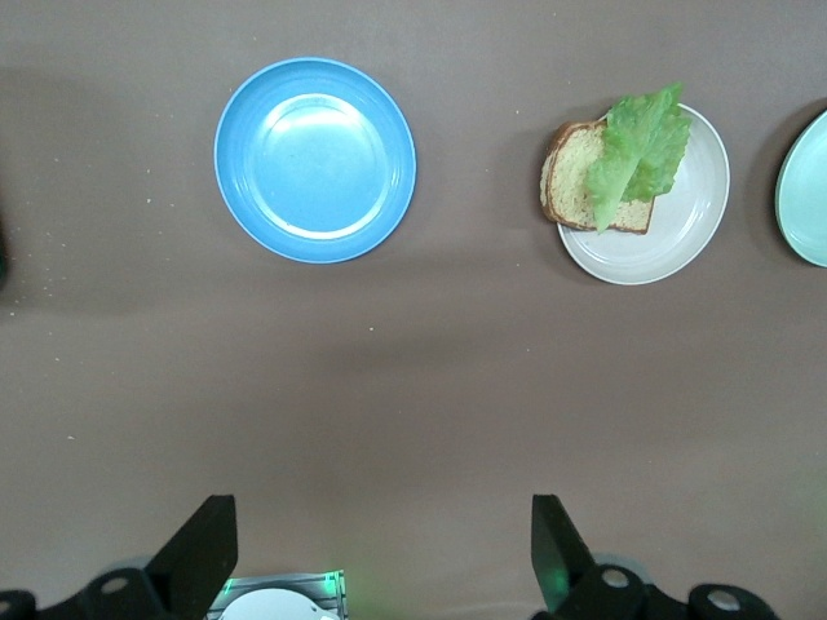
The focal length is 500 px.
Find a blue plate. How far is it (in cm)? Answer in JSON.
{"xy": [317, 155], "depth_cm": 51.3}
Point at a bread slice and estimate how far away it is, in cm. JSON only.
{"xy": [575, 147], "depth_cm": 49.4}
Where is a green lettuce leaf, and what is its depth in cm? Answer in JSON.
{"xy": [648, 128], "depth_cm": 49.1}
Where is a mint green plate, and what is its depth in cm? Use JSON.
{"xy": [803, 180], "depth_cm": 57.0}
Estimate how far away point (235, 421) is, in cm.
60.5
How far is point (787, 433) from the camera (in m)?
0.696
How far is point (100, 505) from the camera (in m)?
0.622
